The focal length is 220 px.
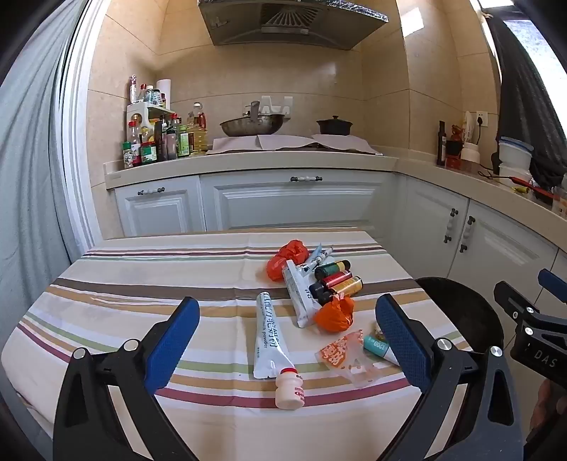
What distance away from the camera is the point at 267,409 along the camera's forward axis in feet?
0.500

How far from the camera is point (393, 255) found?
920 millimetres

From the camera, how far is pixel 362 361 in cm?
19.9

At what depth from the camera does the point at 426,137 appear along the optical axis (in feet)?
2.721

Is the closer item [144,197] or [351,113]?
[144,197]

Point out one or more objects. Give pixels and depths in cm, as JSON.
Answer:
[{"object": "table", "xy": [124, 284], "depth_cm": 31.0}, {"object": "bottle", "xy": [290, 388], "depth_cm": 15.5}]

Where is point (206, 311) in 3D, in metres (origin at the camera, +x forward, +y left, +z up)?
(0.273, 0.110, -0.101)

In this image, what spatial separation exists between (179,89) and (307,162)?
3.197 ft

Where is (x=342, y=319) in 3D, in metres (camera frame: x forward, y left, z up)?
(0.229, -0.063, -0.092)

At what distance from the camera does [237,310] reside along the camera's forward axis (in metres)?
0.279

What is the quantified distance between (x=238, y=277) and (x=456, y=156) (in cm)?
115.2

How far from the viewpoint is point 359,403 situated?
0.501 ft

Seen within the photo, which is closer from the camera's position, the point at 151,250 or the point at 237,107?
the point at 151,250

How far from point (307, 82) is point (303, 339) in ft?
4.486

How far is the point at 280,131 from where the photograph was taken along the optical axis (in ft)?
3.912

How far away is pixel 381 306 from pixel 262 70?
4.555 feet

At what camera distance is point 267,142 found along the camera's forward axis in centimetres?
79.3

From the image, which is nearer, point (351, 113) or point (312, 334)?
point (312, 334)
